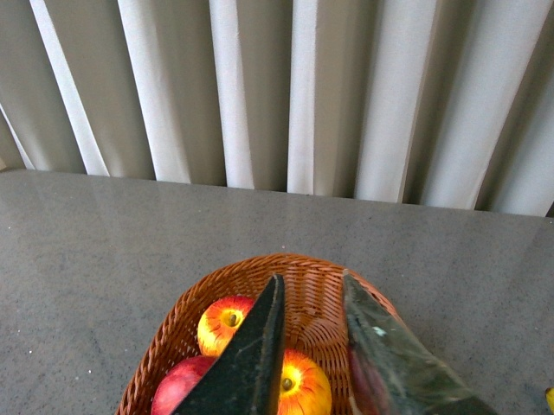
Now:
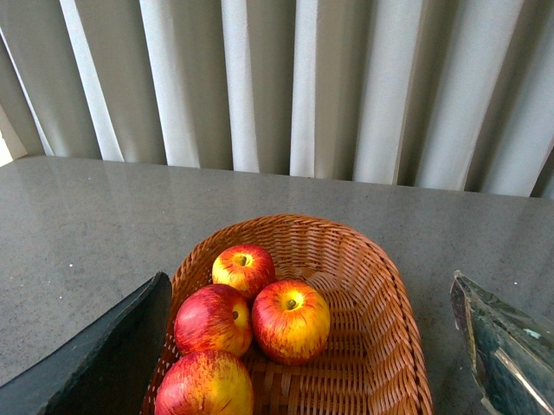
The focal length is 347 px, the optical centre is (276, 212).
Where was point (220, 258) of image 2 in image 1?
[206, 317]
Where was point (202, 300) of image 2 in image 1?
[183, 384]
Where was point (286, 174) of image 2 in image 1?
[284, 190]
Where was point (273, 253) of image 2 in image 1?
hidden
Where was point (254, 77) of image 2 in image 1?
[247, 89]
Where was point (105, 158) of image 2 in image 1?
[89, 172]
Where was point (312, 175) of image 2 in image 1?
[311, 191]
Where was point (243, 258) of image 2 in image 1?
[233, 315]
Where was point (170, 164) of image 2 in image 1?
[158, 180]
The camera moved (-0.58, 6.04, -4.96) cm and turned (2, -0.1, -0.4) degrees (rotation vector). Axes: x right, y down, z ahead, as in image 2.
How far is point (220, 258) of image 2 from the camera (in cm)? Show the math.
Match in image 1: (206, 317)
Lens distortion: small
Without the rotation = (206, 317) rotated by (-2, 0.1, 0.4) degrees = (205, 330)
Parallax in y = 330 − 258 = 72 px
Pixels from centre = 330 − 212 = 118 px
Depth = (focal length × move down − pixels from centre × move ahead) ÷ parallax = (347 × 6.04 − 118 × (-4.96)) ÷ 72 = (2095.88 − (-585.28)) ÷ 72 = 2681.16 ÷ 72 = 37.2 cm
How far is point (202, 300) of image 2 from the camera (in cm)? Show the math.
Match in image 1: (183, 384)
Lens distortion: small
Without the rotation = (183, 384) rotated by (-2, 0.1, 0.4) degrees = (181, 399)
Parallax in y = 399 − 300 = 99 px
Pixels from centre = 399 − 212 = 187 px
Depth = (focal length × move down − pixels from centre × move ahead) ÷ parallax = (347 × 6.04 − 187 × (-4.96)) ÷ 99 = (2095.88 − (-927.52)) ÷ 99 = 3023.4 ÷ 99 = 30.5 cm
